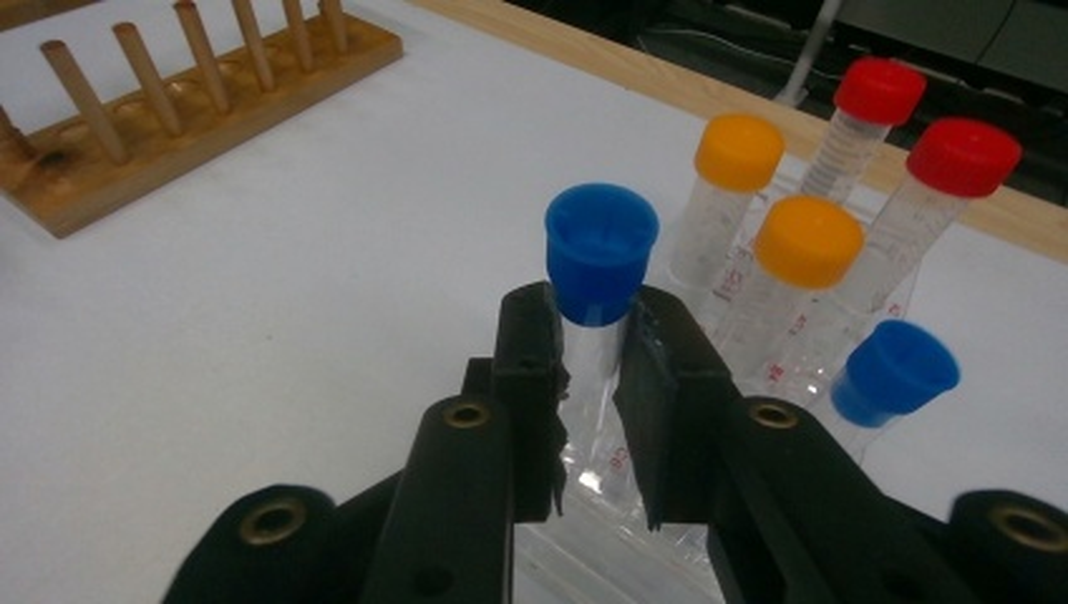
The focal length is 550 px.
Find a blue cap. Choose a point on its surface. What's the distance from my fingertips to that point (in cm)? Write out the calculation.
Where the fingertips would meet: at (576, 333), depth ≈ 11.2 cm
Blue cap: at (603, 225), depth ≈ 6.8 cm
Ahead = object depth - fingertip depth = 6.8 - 11.2 = -4.4 cm
Right of the fingertips ≈ 0.0 cm
Down from the fingertips ≈ -1.6 cm
Total distance = sqrt(ahead^2 + right^2 + down^2) = sqrt((-4.4)^2 + 0.0^2 + (-1.6)^2) = 4.7 cm
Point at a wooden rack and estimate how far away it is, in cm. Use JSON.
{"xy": [86, 164], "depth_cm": 27.4}
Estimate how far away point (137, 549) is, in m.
0.178
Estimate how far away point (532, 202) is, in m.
0.302
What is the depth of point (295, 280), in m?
0.255
